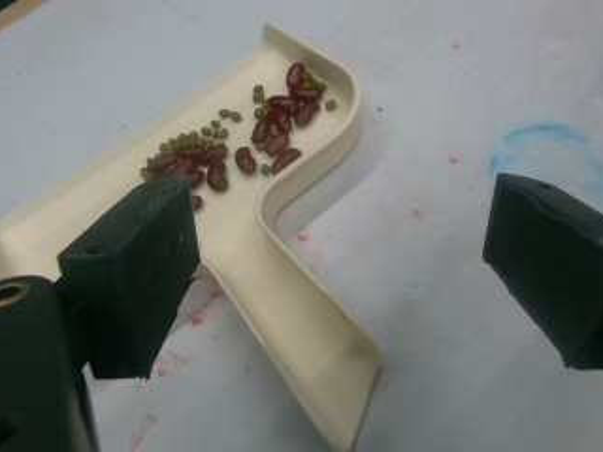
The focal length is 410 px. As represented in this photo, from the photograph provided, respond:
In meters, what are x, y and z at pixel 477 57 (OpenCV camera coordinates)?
(0.084, -0.080, 0.190)

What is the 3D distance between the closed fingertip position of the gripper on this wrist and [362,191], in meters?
0.062

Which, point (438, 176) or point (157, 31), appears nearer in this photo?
point (438, 176)

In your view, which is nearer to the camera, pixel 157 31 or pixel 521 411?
pixel 521 411

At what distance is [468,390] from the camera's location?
0.393 ft

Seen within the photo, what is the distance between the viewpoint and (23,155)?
239 millimetres

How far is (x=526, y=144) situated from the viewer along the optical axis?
15.9 cm

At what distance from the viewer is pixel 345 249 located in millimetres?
155

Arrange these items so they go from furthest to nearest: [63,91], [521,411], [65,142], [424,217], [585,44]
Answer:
[63,91], [65,142], [585,44], [424,217], [521,411]

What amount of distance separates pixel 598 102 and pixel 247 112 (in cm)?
15.6

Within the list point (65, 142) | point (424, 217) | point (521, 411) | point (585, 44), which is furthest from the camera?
point (65, 142)

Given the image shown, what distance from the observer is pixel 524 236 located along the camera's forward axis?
88mm

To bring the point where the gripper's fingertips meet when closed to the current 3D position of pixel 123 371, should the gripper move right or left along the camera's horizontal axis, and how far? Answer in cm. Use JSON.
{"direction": "left", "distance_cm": 4.4}

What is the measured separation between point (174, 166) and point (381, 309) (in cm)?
11.8

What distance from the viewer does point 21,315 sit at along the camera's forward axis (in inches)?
2.66

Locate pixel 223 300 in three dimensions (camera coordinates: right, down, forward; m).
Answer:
(-0.029, 0.028, 0.157)

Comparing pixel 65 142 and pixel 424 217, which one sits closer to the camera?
pixel 424 217

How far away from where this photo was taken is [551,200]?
8.4cm

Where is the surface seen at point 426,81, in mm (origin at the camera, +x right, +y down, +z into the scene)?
(59, -68, 190)

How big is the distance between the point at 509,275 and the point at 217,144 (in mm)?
146

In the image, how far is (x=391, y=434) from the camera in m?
0.119

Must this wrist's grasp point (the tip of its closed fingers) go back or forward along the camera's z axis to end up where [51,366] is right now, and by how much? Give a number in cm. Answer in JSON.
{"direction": "back", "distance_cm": 5.0}

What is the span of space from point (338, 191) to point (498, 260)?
8.2cm

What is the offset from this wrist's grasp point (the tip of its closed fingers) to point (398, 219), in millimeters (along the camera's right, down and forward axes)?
(28, 2, 48)

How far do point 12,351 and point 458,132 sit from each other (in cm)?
16.4

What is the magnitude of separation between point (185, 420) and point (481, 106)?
16.9 cm

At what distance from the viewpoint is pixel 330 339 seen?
5.45 inches
